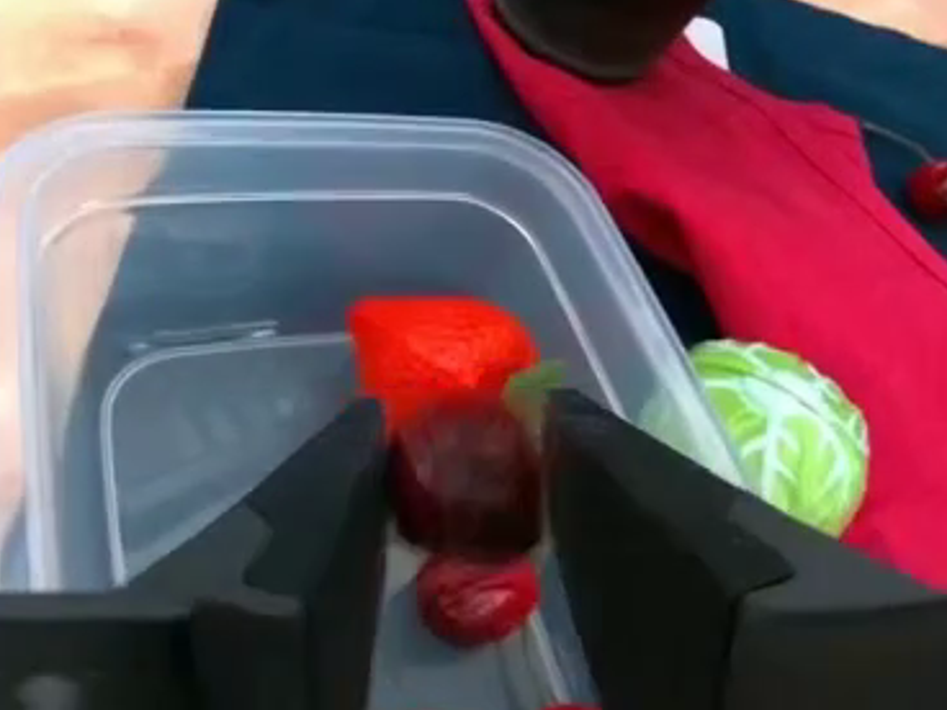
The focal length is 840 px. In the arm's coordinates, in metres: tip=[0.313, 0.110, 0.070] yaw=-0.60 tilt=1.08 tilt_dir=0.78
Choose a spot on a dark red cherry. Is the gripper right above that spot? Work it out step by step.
Dark red cherry: at (469, 474)
Going straight down, the gripper lands at: (461, 428)
Gap right in the image ≈ -0.002 m
Gap up in the image ≈ -0.010 m
Image right, in the arm's axes = (cos(yaw), sin(yaw)) = (cos(-0.60), sin(-0.60)) = (0.825, -0.565)
Image up, in the arm's axes = (-sin(yaw), cos(yaw)) = (0.565, 0.825)
Move = gap right × image right + gap up × image up = -0.002 × (0.825, -0.565) + (-0.010) × (0.565, 0.825) = (-0.007, -0.007) m
Target = tip + move = (0.313, 0.110) + (-0.007, -0.007) = (0.306, 0.103) m
Length of the move = √((-0.007)² + (-0.007)²) = 0.010 m
Lined up (within 0.02 m)? 0.010 < 0.02, so yes
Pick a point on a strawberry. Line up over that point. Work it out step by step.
Strawberry: at (436, 348)
Going straight down, the gripper lands at: (461, 428)
Gap right in the image ≈ 0.011 m (measured parallel to the ground, though from here the point appears left of the landing spot)
Gap up in the image ≈ 0.035 m
Image right, in the arm's axes = (cos(yaw), sin(yaw)) = (cos(-0.60), sin(-0.60)) = (0.825, -0.565)
Image up, in the arm's axes = (-sin(yaw), cos(yaw)) = (0.565, 0.825)
Move = gap right × image right + gap up × image up = 0.011 × (0.825, -0.565) + 0.035 × (0.565, 0.825) = (0.029, 0.023) m
Target = tip + move = (0.313, 0.110) + (0.029, 0.023) = (0.342, 0.133) m
Length of the move = √(0.029² + 0.023²) = 0.037 m
Lined up before moving (within 0.02 m)? 0.037 ≥ 0.02, so no
